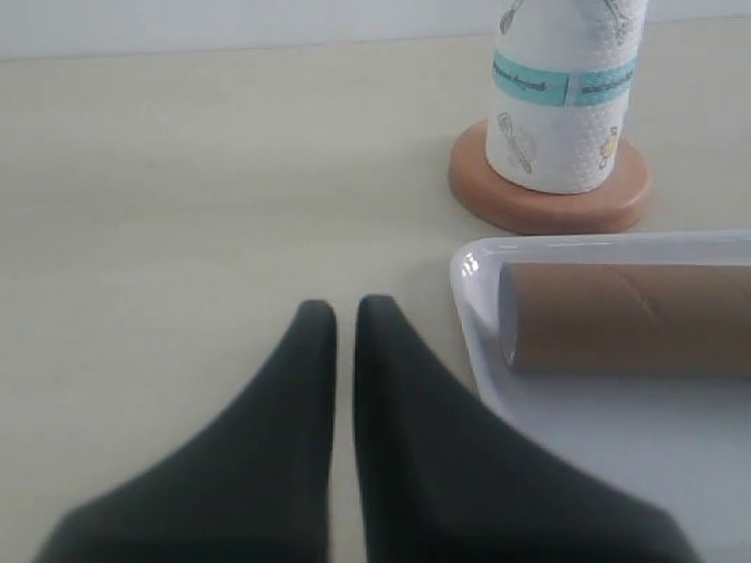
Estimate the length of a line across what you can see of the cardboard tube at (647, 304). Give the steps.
True size ≈ 4.8 cm
Edges: (647, 373), (648, 266)
Size in the image = √((648 − 647)² + (373 − 266)²) = 107 px
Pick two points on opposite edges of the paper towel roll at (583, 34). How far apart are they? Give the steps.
True size ≈ 7.5 cm
Edges: (500, 18), (638, 46)
Size in the image = √((638 − 500)² + (46 − 18)²) = 141 px
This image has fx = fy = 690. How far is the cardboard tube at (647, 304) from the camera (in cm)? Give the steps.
Depth = focal length × true size / size in the image = 690 × 4.8 / 107 = 31.0 cm
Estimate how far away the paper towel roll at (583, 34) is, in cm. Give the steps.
Depth = focal length × true size / size in the image = 690 × 7.5 / 141 = 36.7 cm
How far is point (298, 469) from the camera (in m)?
0.065
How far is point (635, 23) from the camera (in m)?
0.367
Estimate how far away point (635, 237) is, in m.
0.399
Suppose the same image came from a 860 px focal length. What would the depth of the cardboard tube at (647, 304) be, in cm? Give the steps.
Depth = focal length × true size / size in the image = 860 × 4.8 / 107 = 38.6 cm
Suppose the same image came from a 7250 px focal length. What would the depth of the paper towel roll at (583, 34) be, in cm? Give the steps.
Depth = focal length × true size / size in the image = 7250 × 7.5 / 141 = 385.6 cm
